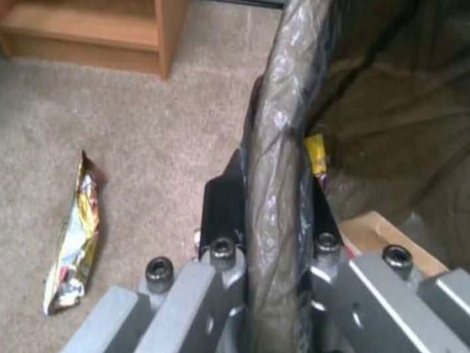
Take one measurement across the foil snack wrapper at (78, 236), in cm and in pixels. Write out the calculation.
Real size ≈ 6.2 cm
Edge pixels: (62, 232), (97, 242)
Size in the image = sqrt((97 - 62)^2 + (242 - 232)^2) = 36 px
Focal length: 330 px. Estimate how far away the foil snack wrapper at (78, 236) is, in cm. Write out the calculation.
Depth = focal length * real size / size in the image = 330 * 6.2 / 36 = 56.8 cm
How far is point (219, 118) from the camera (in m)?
0.72
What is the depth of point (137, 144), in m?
0.68
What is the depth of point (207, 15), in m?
0.95
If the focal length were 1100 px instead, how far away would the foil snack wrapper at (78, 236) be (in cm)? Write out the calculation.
Depth = focal length * real size / size in the image = 1100 * 6.2 / 36 = 189.4 cm
